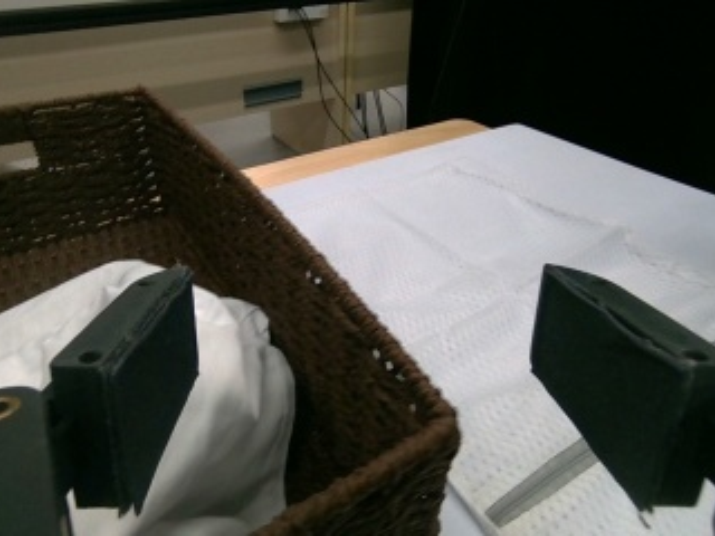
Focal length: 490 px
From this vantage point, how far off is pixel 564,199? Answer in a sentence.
I'd say 49.9 cm.
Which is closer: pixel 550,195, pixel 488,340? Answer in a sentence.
Pixel 488,340 is closer.
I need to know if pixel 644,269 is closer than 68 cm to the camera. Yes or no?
Yes.
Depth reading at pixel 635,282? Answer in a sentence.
Pixel 635,282 sits about 39.1 cm away.
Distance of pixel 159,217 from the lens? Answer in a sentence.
It's roughly 40.4 cm from the lens.
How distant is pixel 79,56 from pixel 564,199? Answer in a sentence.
It's about 123.4 cm.
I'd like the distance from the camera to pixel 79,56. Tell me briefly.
117.7 cm or so.
